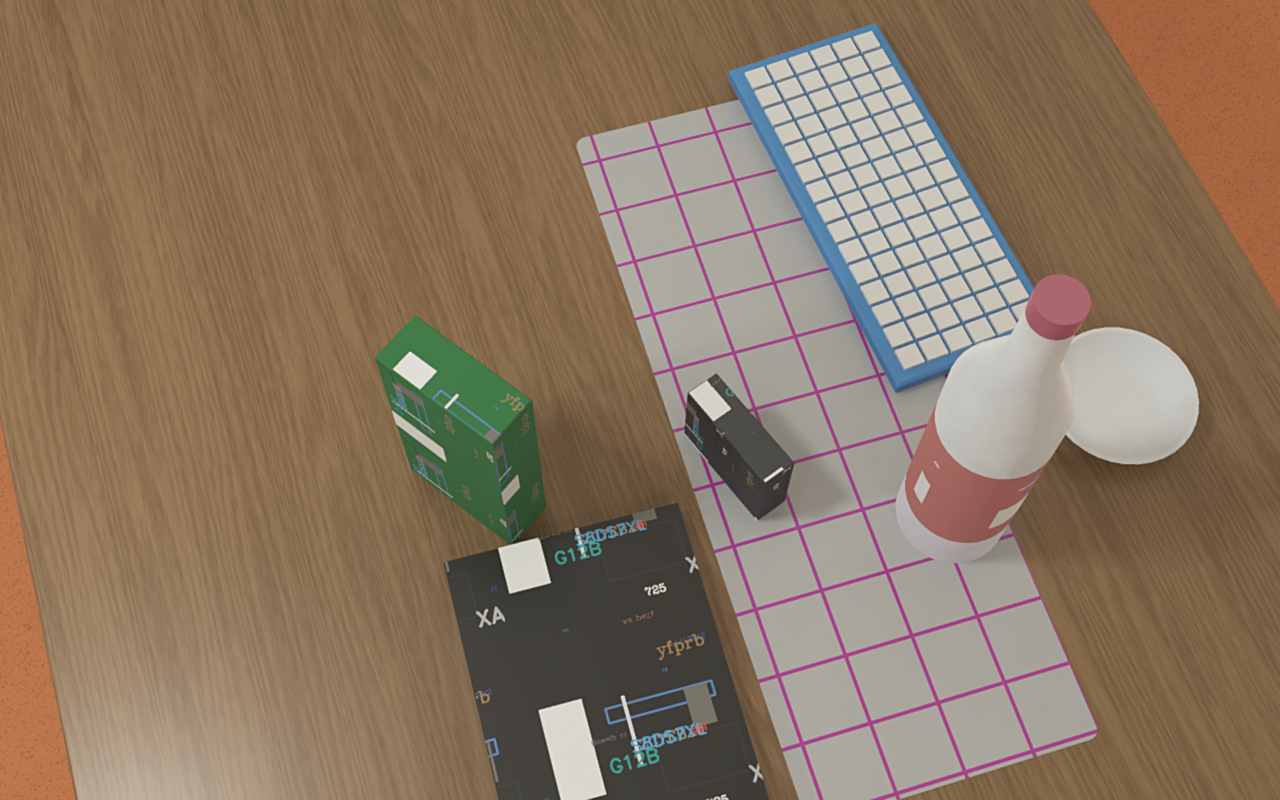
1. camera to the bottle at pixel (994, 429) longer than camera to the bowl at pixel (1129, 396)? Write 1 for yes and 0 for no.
0
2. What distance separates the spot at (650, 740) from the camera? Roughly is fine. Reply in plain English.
The spot at (650, 740) sits about 38 inches away.
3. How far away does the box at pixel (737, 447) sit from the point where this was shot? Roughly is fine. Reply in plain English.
39 inches, roughly.
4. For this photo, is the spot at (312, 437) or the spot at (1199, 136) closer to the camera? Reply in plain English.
Pretty sure it's the spot at (312, 437).
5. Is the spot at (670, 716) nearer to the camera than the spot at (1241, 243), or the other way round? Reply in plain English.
The spot at (670, 716) is nearer the lens.
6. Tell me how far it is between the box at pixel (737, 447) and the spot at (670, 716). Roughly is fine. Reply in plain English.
Best guess: 7 inches.
